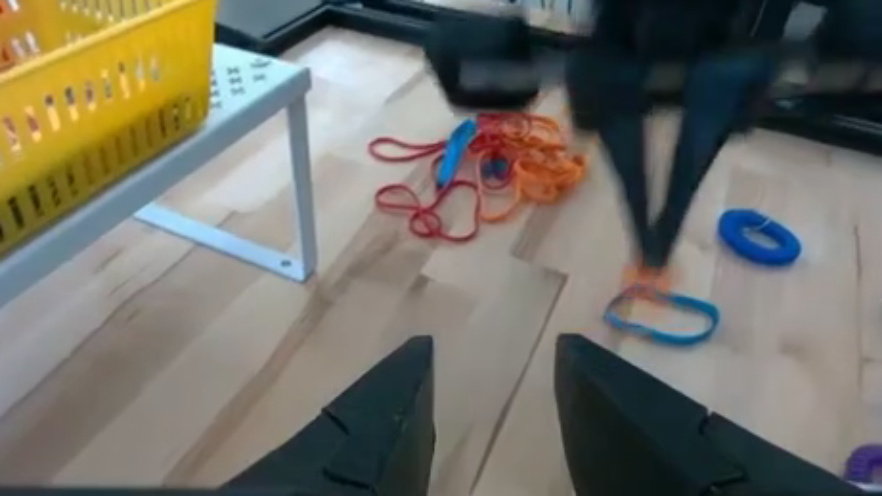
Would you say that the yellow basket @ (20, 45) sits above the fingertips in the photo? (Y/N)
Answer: Y
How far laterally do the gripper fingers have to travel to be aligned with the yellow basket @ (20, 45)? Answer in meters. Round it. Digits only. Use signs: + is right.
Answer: -0.20
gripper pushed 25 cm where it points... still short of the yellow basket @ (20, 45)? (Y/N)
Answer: N
